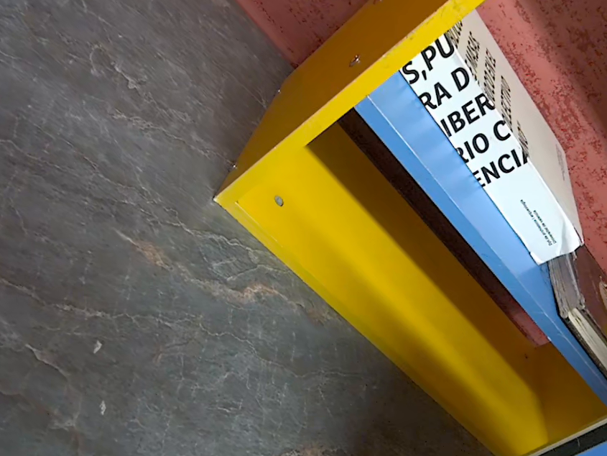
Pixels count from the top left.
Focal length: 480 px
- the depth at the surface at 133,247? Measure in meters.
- Roughly 0.313 meters
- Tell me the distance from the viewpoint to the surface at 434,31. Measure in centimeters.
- Roughly 25.8 centimeters
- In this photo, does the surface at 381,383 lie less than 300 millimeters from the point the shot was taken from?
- No
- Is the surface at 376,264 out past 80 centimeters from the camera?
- No
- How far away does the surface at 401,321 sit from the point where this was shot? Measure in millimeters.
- Roughly 464 millimeters
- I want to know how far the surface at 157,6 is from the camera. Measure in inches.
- Roughly 16.7 inches
